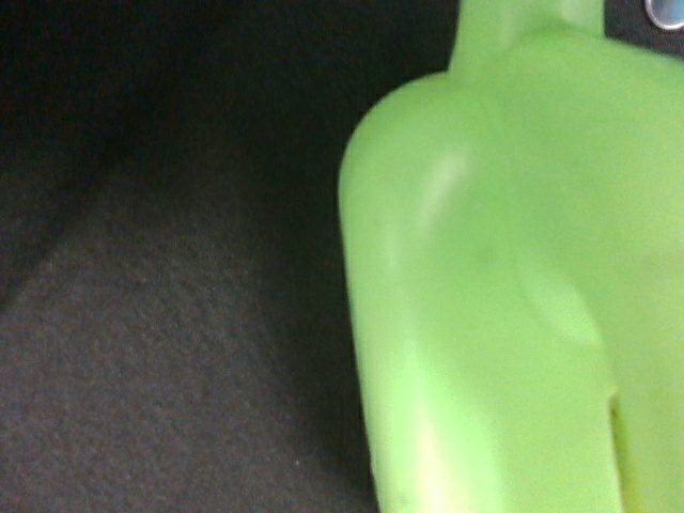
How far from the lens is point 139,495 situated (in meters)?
0.166

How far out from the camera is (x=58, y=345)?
167mm

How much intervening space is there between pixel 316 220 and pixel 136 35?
0.066 meters

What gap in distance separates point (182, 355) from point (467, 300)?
103 millimetres

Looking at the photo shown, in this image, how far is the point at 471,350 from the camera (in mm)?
82

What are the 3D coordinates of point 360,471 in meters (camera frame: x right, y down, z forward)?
(0.004, 0.054, 0.165)

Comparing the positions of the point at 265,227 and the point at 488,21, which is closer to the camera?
the point at 488,21

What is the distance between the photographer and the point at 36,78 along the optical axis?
0.168 metres

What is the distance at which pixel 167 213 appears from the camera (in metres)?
0.166

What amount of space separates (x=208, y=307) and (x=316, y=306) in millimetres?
28

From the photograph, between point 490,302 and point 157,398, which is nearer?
point 490,302

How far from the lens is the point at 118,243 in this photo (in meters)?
0.167

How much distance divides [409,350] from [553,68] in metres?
0.038

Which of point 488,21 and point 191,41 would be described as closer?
point 488,21

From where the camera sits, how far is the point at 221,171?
166 millimetres

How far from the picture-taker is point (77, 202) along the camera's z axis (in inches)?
6.58

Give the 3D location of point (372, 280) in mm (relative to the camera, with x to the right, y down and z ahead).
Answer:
(4, 3, 87)

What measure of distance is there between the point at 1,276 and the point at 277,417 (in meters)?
0.079

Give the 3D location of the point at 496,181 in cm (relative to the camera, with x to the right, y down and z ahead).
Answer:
(1.9, -0.9, 8.0)

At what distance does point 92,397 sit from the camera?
0.167 metres

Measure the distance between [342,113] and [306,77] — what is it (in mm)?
13
